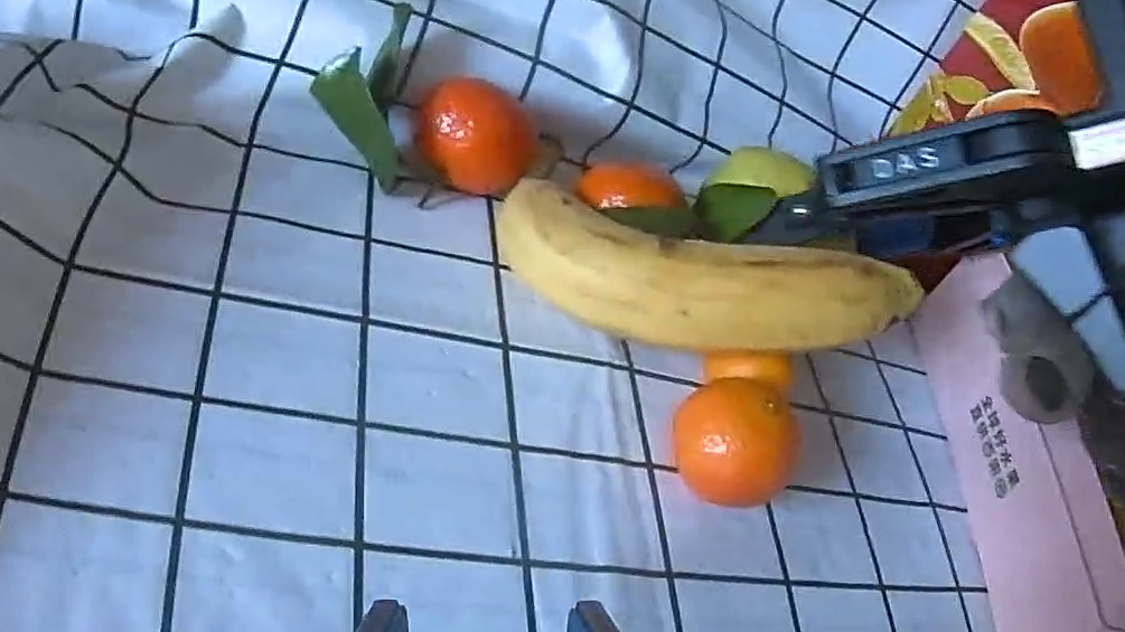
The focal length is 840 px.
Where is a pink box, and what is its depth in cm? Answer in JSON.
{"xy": [1074, 626], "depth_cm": 24.9}
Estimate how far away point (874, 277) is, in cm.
25.3
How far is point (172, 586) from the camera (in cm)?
19.0
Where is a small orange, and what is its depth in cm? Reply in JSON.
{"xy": [732, 430], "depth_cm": 24.8}
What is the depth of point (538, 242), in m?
0.275
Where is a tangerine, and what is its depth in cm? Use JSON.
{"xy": [607, 187], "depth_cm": 29.5}
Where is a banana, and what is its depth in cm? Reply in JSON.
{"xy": [626, 283], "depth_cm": 26.1}
